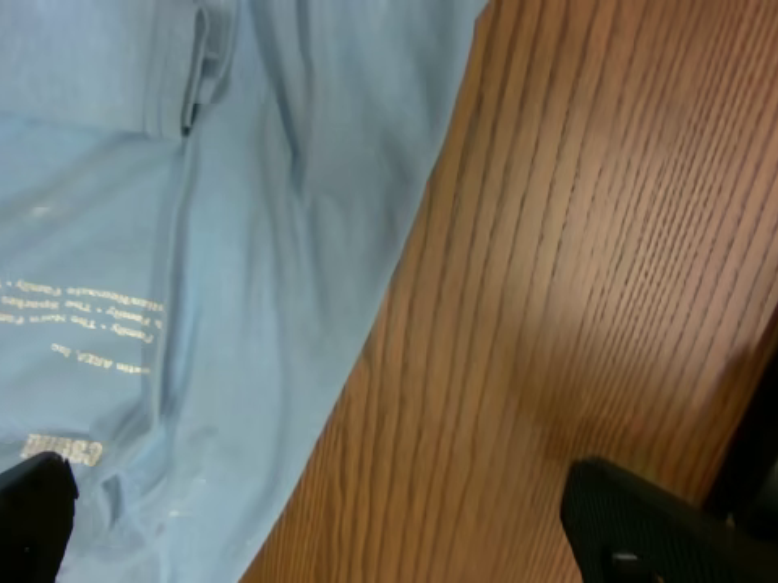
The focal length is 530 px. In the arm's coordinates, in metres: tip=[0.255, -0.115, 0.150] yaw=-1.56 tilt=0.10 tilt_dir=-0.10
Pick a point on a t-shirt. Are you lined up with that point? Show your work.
T-shirt: at (93, 285)
Where the gripper would land: (316, 252)
Offset right in the picture ≈ -0.107 m
Offset up in the picture ≈ -0.018 m
Picture right, in the arm's axes = (cos(yaw), sin(yaw)) = (cos(-1.56), sin(-1.56)) = (0.011, -1.000)
Picture up, in the arm's axes = (-sin(yaw), cos(yaw)) = (1.000, 0.011)
Move = offset right × picture right + offset up × picture up = -0.107 × (0.011, -1.000) + (-0.018) × (1.000, 0.011) = (-0.019, 0.107) m
Target = tip + move = (0.255, -0.115) + (-0.019, 0.107) = (0.236, -0.008) m
Length of the move = √((-0.019)² + 0.107²) = 0.109 m
Lined up (within 0.02 m)? 0.109 ≥ 0.02, so no
